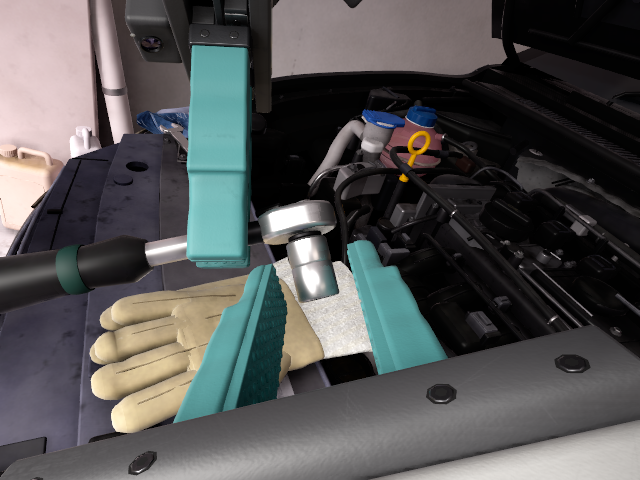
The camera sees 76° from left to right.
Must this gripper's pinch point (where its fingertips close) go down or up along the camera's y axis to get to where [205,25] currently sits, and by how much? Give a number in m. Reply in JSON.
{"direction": "up", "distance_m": 0.114}

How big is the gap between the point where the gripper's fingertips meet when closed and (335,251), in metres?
0.628

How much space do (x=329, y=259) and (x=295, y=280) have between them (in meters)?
0.018

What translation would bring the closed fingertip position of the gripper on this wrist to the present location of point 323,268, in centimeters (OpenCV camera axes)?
(0.3, -0.4, -0.5)

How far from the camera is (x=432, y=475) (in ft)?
0.168

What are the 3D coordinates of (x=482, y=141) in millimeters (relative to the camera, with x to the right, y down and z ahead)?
(415, -252, 1038)

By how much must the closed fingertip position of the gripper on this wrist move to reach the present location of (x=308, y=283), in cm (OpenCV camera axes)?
(-0.3, 0.2, -0.6)

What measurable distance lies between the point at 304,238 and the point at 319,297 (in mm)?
27

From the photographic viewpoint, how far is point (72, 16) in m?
1.184

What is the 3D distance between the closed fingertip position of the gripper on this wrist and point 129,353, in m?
0.194

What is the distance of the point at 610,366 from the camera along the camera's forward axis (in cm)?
6.1

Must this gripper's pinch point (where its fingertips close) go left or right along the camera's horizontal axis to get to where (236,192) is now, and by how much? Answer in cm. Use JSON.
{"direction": "left", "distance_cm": 3.4}

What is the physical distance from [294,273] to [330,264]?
0.017m

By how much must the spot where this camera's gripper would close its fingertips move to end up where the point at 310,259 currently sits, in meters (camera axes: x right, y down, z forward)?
(-0.003, -0.008, -0.005)

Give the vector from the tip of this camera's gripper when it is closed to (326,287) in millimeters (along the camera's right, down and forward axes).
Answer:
(5, 4, -6)

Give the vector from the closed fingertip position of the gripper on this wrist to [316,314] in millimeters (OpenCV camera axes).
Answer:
(-2, 52, 193)

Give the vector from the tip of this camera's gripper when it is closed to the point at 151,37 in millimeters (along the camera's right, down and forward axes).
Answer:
(-81, -116, 14)

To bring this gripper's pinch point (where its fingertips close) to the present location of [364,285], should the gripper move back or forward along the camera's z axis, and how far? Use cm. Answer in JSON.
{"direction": "back", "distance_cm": 4.9}

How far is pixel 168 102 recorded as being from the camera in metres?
1.712

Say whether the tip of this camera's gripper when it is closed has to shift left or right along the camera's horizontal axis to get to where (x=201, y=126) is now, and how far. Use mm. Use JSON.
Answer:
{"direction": "left", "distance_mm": 49}
